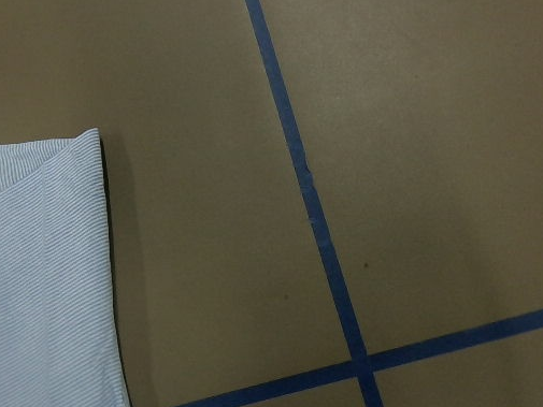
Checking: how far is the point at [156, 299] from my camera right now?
337 mm
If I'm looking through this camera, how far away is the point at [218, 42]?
369 mm
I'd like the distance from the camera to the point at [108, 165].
365 mm
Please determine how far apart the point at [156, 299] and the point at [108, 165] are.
106 mm
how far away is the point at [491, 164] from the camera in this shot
317 mm
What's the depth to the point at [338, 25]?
355 mm
